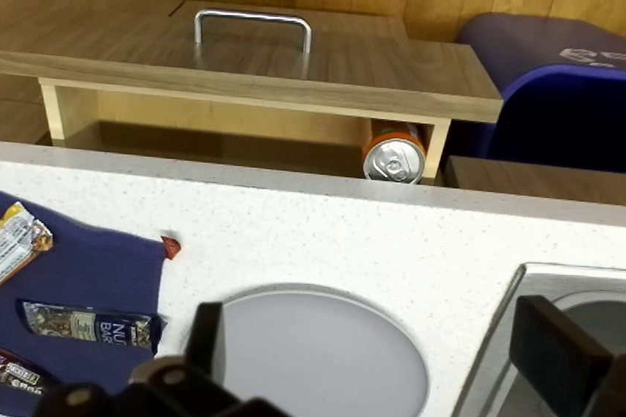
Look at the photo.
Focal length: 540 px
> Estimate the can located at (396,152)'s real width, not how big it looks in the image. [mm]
About 53 millimetres
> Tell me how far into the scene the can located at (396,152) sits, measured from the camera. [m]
About 0.477 metres
